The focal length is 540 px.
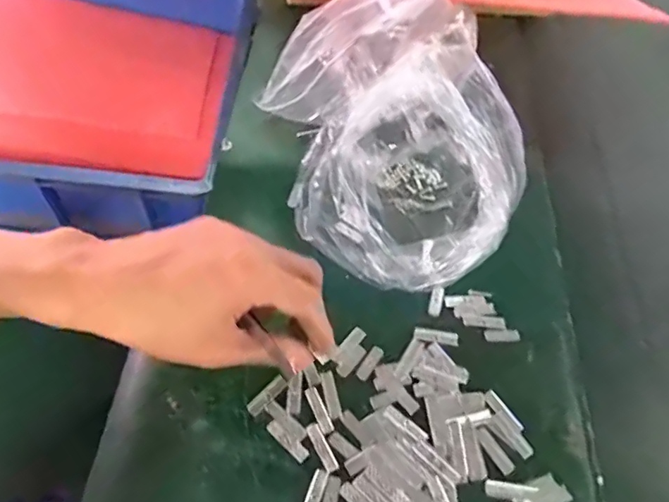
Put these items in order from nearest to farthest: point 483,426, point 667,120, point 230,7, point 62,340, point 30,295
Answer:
point 30,295, point 483,426, point 62,340, point 230,7, point 667,120

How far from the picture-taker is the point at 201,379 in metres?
0.345

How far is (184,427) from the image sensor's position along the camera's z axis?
1.082 ft

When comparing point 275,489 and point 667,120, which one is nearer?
point 275,489

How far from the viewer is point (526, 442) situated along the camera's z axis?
0.339 m

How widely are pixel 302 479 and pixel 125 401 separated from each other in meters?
0.123

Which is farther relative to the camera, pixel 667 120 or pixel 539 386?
pixel 667 120

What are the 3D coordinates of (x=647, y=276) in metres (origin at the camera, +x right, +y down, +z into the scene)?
(0.752, 0.060, 1.304)

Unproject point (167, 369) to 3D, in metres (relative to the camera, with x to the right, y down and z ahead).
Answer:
(-0.109, 0.077, 0.349)

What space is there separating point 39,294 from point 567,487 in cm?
31.7

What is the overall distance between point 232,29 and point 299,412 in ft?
2.291

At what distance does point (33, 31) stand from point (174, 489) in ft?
2.633

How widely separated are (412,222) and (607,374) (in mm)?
1110

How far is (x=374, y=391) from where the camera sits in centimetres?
35.3

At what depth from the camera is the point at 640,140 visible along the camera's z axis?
4.239ft

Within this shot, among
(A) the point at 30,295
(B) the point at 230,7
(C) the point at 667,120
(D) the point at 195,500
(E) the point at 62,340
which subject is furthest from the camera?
(C) the point at 667,120

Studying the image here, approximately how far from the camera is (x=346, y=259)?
1.280ft

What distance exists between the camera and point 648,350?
125.3 centimetres

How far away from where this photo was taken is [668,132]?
4.120ft

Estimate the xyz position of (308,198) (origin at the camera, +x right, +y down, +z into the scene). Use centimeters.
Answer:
(-2.0, -4.1, 41.8)

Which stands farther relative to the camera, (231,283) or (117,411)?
(117,411)

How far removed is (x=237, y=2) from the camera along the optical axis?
0.837 m

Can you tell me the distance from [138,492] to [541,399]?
0.849ft
